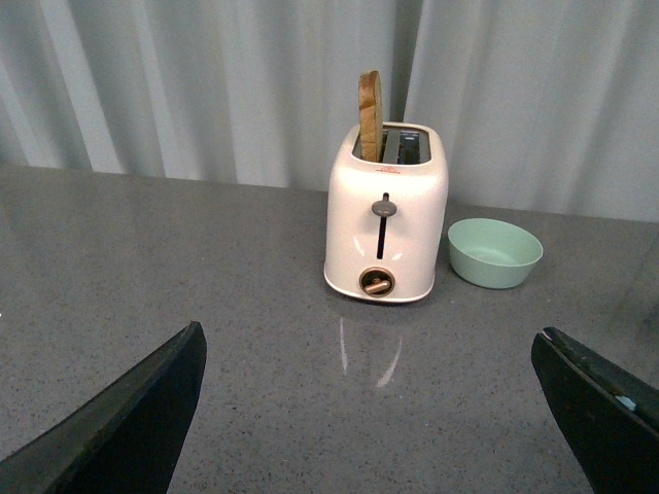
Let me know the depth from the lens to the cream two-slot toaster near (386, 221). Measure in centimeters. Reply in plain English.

From the lens, the cream two-slot toaster near (386, 221) is about 41.2 centimeters away.

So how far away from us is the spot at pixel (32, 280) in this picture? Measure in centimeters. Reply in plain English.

The distance from the camera to the spot at pixel (32, 280) is 52.2 centimeters.

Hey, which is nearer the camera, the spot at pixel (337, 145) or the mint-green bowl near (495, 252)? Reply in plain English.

Depth-wise, of the spot at pixel (337, 145) and the mint-green bowl near (495, 252), the nearer is the mint-green bowl near (495, 252).

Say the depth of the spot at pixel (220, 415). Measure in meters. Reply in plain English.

Along the camera's viewing axis, the spot at pixel (220, 415) is 0.355 meters out.

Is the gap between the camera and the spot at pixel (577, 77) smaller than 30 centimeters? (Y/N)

N

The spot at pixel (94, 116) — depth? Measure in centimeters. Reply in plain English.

The depth of the spot at pixel (94, 116) is 76.2 centimeters.

